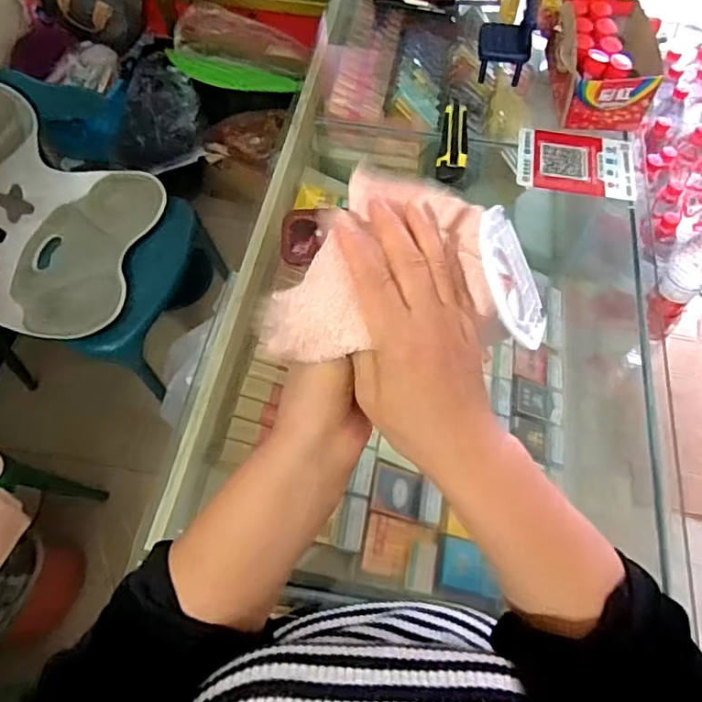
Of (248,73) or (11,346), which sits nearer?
(248,73)

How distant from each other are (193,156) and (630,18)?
1213 mm

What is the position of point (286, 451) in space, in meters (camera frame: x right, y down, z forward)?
(-0.040, 0.061, 0.369)

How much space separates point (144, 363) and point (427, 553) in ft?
2.575

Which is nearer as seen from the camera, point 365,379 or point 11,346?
point 365,379

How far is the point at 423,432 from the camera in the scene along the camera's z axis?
1.149 ft

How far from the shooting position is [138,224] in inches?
49.55

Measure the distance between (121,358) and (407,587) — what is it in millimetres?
811

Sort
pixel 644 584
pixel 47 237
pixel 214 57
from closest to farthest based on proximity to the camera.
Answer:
pixel 644 584 < pixel 47 237 < pixel 214 57

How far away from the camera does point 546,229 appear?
3.558 ft

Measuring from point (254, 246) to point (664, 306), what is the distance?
2.952ft

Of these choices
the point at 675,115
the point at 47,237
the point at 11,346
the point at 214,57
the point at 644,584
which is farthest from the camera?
the point at 11,346

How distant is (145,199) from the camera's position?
1.260 metres

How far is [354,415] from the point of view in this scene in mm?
384

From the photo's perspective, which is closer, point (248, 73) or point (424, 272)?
point (424, 272)

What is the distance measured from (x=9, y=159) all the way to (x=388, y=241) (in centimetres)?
116.7

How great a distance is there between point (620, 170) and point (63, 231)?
116.4cm

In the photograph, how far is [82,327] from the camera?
1.181 meters

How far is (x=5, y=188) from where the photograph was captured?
48.00 inches

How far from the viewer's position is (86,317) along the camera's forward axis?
119.1 cm

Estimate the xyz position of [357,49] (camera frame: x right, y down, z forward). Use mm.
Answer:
(13, -547, 953)

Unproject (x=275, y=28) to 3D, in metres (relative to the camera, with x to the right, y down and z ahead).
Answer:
(-0.207, -0.884, 1.454)

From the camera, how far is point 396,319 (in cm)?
33.8
